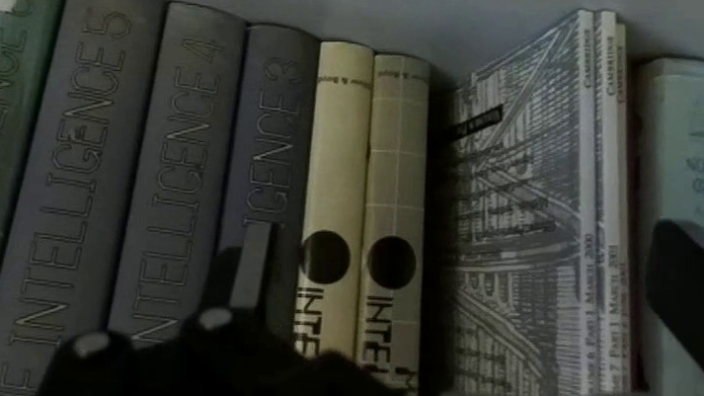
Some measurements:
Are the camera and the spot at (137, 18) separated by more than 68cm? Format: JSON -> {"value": false}
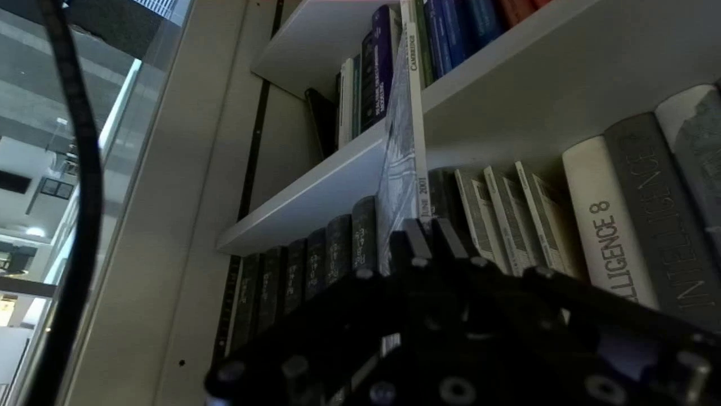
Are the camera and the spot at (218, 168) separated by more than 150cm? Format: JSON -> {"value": false}
